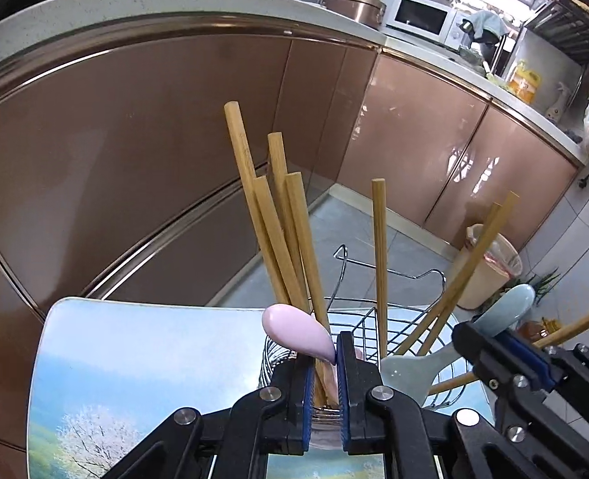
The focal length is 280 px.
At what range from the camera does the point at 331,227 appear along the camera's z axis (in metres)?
1.170

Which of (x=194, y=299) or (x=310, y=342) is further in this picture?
(x=194, y=299)

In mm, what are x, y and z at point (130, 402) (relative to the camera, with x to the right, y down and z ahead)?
(-176, 159, 212)

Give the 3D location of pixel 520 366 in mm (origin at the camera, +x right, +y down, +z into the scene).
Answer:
(95, 52, 79)

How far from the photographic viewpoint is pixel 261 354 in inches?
11.14

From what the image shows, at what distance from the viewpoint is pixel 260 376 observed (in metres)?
0.260

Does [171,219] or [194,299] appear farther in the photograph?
[194,299]

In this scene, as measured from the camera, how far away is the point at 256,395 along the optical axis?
0.073 m

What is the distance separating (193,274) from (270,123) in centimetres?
36.3

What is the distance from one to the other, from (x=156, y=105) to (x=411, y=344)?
0.394m

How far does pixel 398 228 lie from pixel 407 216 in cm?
8.4

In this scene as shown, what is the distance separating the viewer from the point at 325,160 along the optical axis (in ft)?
3.265

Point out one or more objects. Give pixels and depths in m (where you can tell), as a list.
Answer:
- pink spoon [294, 330]: 0.086 m
- wire utensil basket [364, 319]

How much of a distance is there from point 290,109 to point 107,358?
23.55 inches

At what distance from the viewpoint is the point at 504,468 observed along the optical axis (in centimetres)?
3.5

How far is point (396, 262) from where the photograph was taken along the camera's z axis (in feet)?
3.573

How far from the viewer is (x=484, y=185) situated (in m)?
0.880

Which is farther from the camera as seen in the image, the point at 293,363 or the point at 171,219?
the point at 171,219
